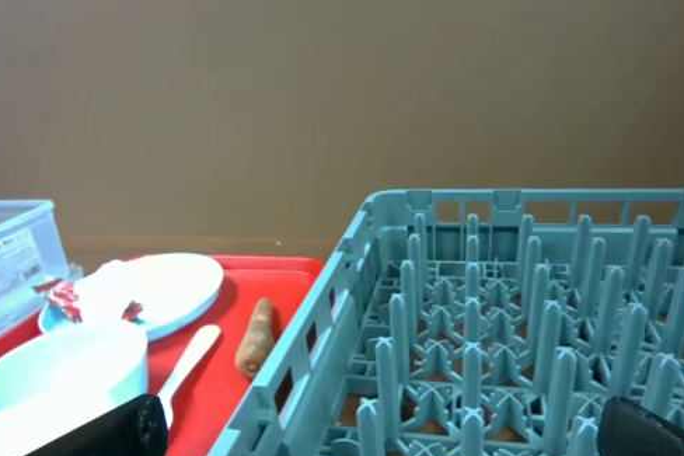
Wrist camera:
(1) Pushing it toward the image centre, which direction does the spoon at column 208, row 334 go: right or left?
Solution: right
(2) If the robot was trying to centre the spoon at column 208, row 334, did its aim overshoot to the right?
Solution: yes
